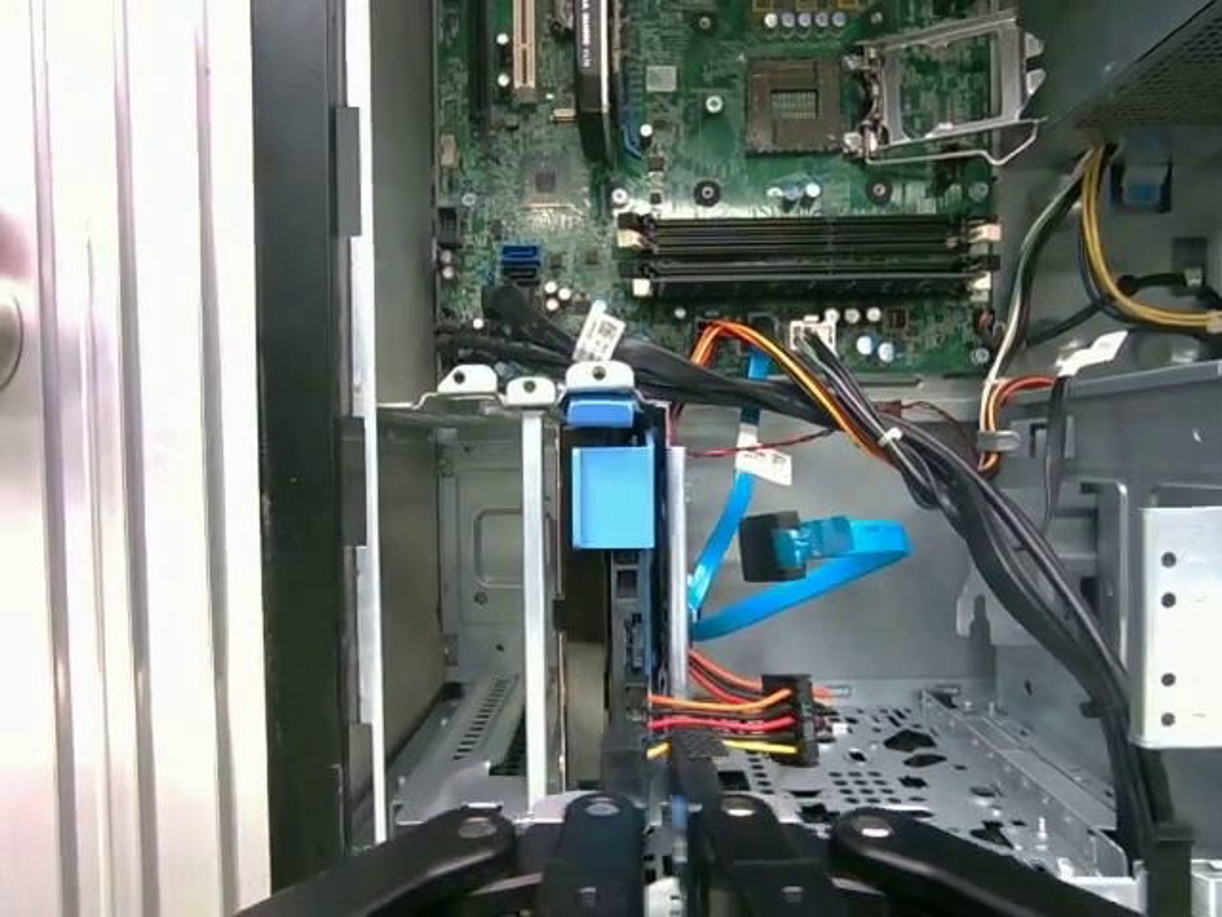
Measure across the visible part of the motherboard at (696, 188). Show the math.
Actual size ≈ 24.1 cm
Edges: (438, 188), (991, 188)
Size in the image = 991 − 438 = 553 px
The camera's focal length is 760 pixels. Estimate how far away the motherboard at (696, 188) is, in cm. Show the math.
Depth = focal length × actual size / size in the image = 760 × 24.1 / 553 = 33.1 cm
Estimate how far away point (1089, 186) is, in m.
0.308
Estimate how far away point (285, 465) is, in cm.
18.0
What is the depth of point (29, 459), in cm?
36.3
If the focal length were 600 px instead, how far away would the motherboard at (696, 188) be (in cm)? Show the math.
Depth = focal length × actual size / size in the image = 600 × 24.1 / 553 = 26.1 cm
